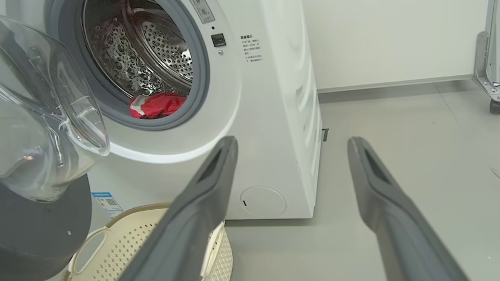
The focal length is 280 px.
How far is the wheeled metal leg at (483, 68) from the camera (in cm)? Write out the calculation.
True size ≈ 24.1 cm
Edges: (476, 42), (497, 113)
Apparent size = sqrt((497 - 476)^2 + (113 - 42)^2) = 74 px
Depth = focal length * true size / apparent size = 280 * 24.1 / 74 = 91.2 cm
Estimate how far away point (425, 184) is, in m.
0.680
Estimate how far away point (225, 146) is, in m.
0.092
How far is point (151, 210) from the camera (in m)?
0.607
